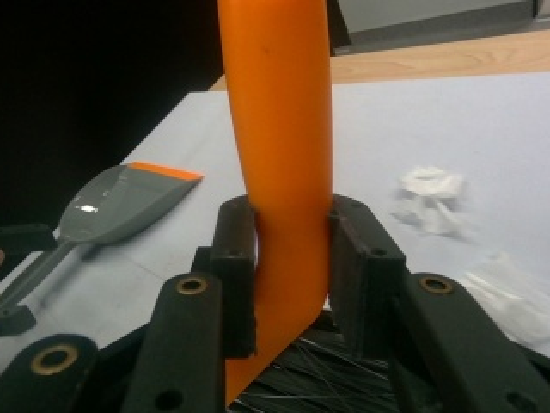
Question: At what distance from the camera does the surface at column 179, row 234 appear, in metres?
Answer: 0.390 m

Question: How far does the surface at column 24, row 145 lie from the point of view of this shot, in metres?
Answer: 0.654 m

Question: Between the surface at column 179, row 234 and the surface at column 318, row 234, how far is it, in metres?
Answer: 0.315 m

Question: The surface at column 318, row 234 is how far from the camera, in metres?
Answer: 0.097 m

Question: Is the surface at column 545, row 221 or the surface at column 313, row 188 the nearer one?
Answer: The surface at column 313, row 188

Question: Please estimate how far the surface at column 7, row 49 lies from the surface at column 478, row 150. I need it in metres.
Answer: 0.729 m

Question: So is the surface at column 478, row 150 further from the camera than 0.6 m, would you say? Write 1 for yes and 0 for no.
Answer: 0

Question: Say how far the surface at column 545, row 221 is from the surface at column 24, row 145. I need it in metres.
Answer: 0.758 m

